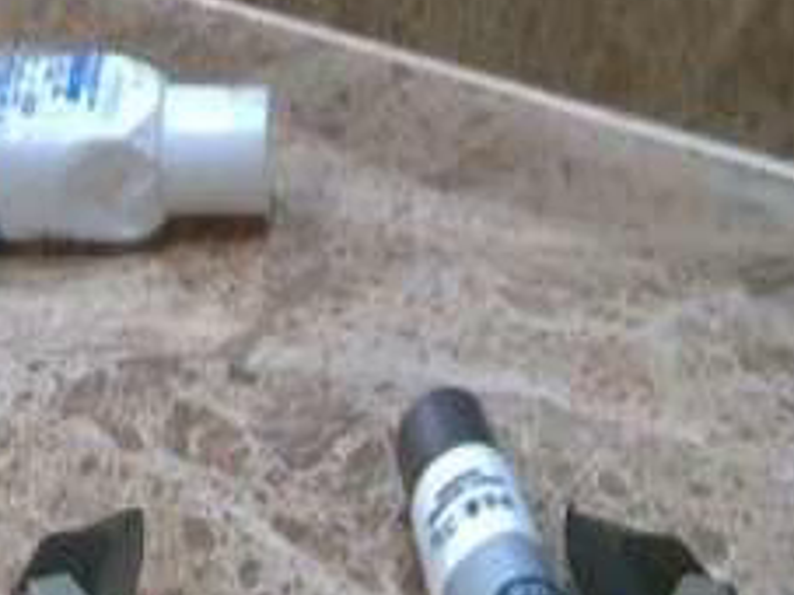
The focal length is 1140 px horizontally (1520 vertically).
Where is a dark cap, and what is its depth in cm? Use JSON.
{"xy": [445, 428], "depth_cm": 22.9}
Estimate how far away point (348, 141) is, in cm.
34.2
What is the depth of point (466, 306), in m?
0.288
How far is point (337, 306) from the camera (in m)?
0.291
